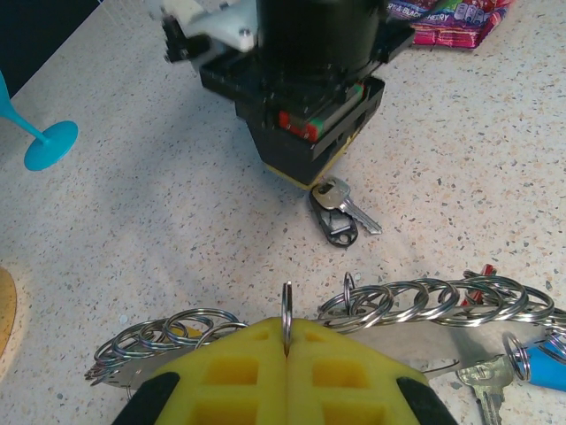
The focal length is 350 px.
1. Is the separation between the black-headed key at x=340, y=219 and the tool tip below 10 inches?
yes
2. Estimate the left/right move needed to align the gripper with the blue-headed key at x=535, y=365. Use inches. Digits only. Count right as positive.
+4.6
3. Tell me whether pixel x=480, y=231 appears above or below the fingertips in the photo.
above
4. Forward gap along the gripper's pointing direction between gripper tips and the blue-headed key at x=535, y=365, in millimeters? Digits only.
45
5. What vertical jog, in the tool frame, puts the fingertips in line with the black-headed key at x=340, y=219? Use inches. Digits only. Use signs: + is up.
-1.5
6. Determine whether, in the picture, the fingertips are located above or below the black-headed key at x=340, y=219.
below
